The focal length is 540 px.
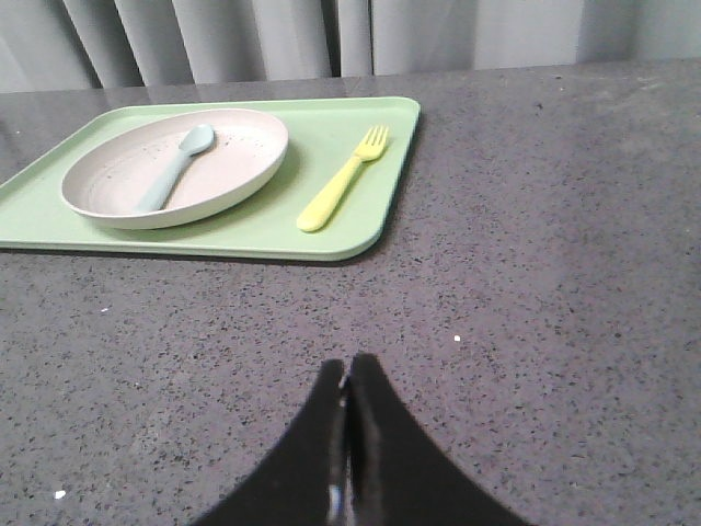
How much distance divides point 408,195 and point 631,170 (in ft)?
0.552

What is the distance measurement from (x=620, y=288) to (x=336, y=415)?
0.276m

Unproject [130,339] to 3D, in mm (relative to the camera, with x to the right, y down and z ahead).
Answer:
(-134, 55, 336)

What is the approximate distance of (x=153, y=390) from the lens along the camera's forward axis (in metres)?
0.300

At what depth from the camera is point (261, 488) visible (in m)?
0.069

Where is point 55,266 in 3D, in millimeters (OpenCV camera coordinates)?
(-221, 13, 412)

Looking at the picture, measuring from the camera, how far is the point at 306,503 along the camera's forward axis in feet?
0.212

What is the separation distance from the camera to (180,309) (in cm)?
35.2

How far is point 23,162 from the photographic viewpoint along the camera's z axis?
0.583 metres

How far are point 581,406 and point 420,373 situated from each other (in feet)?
0.254

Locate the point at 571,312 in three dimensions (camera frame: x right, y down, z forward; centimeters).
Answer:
(12.5, 3.5, 30.3)

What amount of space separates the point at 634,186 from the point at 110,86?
69.6 cm

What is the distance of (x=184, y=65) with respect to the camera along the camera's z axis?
2.511 feet

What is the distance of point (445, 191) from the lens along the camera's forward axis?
0.425 metres

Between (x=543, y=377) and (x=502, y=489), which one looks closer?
(x=502, y=489)

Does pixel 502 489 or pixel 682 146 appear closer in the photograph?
pixel 502 489

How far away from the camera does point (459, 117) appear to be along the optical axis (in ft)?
1.738

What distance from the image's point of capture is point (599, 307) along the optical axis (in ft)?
0.994

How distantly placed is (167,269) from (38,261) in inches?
4.46

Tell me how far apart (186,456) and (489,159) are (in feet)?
1.072

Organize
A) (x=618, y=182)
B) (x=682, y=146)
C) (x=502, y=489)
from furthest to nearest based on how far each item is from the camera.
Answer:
(x=682, y=146), (x=618, y=182), (x=502, y=489)

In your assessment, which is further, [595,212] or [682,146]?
[682,146]

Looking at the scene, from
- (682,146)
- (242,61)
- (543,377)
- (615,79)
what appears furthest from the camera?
(242,61)
